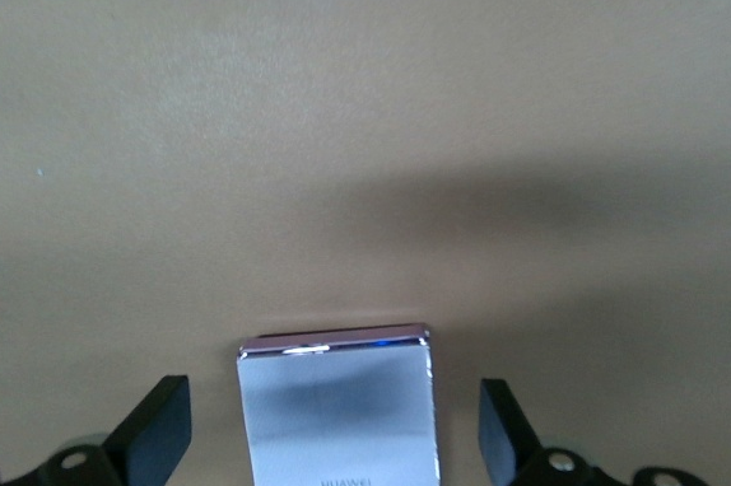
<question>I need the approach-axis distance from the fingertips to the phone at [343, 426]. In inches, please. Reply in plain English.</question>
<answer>The remaining forward travel before the fingers are even with the phone at [343, 426] is 0.9 in.</answer>
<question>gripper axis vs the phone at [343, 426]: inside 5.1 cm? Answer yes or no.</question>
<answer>yes</answer>
